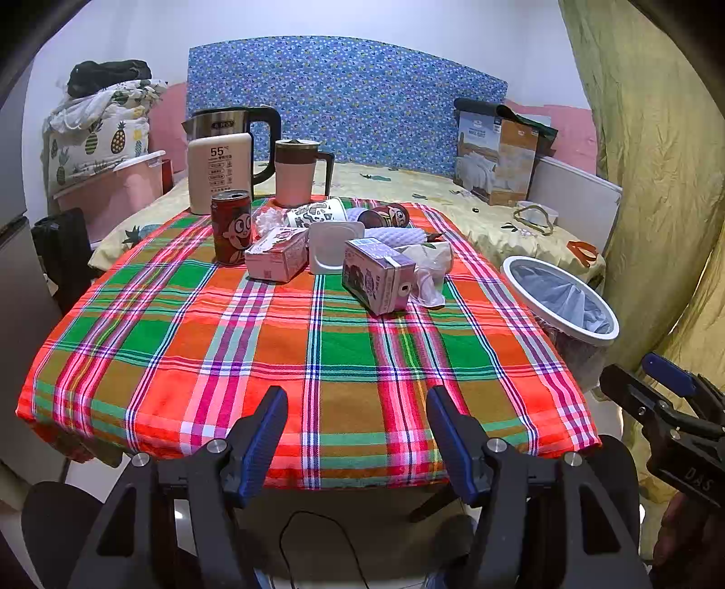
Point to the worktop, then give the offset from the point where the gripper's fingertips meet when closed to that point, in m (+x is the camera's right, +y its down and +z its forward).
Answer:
(281, 363), offset (-0.059, 0.000, 0.074)

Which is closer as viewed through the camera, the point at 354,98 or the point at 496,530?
the point at 496,530

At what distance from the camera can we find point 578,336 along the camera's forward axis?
0.29 meters

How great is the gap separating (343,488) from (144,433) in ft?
0.47

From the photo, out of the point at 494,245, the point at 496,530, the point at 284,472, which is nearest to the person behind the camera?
the point at 496,530

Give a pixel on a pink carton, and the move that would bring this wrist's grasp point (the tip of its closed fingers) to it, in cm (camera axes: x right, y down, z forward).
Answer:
(277, 258), offset (-8.5, -9.5, 14.3)

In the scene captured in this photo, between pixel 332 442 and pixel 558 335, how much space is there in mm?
325

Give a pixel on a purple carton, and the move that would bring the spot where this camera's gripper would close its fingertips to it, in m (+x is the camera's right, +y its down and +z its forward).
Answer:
(379, 276), offset (0.017, -0.071, 0.113)

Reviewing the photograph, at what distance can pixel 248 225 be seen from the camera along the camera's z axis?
0.31 metres

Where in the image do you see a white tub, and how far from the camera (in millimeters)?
[333,247], 313 millimeters

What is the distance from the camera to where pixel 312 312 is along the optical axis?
26.0 centimetres

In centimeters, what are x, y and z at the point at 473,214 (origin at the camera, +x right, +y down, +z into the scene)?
(43.2, -39.2, 95.0)

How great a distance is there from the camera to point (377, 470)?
154 mm

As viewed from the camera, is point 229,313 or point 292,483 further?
point 229,313

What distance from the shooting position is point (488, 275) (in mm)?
372

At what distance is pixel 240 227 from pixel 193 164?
0.928 feet

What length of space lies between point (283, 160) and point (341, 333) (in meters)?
0.40

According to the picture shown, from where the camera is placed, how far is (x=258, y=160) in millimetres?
1347

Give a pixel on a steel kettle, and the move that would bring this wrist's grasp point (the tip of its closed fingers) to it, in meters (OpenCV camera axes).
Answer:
[227,122], offset (-0.247, -0.399, 0.253)

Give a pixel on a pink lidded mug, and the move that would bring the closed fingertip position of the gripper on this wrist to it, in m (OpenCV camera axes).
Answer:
(297, 172), offset (-0.119, -0.313, 0.345)

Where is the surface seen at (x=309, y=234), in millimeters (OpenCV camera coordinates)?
(-55, -92, 297)

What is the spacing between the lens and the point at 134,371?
0.559 feet

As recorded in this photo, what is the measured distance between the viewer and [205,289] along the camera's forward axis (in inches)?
10.61
